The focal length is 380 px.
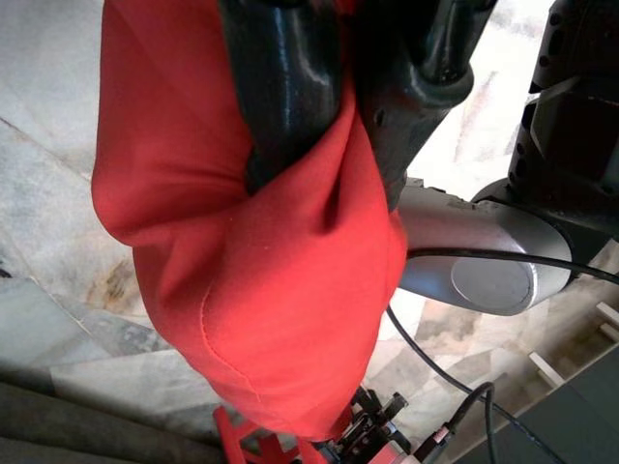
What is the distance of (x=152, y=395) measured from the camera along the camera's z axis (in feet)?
3.720

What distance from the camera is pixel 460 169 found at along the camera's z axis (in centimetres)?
109.0

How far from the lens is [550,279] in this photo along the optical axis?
26.7cm

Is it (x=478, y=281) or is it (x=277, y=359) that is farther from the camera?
(x=478, y=281)

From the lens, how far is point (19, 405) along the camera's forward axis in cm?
84.0

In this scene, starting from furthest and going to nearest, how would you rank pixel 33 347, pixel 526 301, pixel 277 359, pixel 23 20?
pixel 33 347
pixel 23 20
pixel 526 301
pixel 277 359

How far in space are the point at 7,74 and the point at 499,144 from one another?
3.755 feet

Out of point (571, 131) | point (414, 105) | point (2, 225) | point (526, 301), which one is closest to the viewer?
point (414, 105)

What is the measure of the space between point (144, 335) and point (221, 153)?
1.051m

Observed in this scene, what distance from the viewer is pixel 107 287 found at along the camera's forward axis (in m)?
0.904

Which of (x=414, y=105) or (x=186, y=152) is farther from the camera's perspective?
(x=186, y=152)

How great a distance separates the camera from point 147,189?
109mm

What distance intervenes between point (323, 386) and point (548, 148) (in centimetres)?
20.5

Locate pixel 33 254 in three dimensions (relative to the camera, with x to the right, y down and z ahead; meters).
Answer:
(-0.594, 0.053, 0.806)

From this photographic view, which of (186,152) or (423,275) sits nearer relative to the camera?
(186,152)

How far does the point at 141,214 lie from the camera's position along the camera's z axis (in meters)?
0.112

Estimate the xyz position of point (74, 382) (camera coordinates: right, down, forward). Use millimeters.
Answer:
(-630, 406, 1005)

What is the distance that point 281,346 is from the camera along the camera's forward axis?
0.273 feet

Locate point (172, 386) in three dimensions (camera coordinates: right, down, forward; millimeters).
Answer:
(-421, 472, 1143)

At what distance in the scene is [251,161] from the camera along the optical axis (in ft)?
0.262

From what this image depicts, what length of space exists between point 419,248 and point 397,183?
23.0 cm

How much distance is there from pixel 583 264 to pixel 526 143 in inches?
3.77
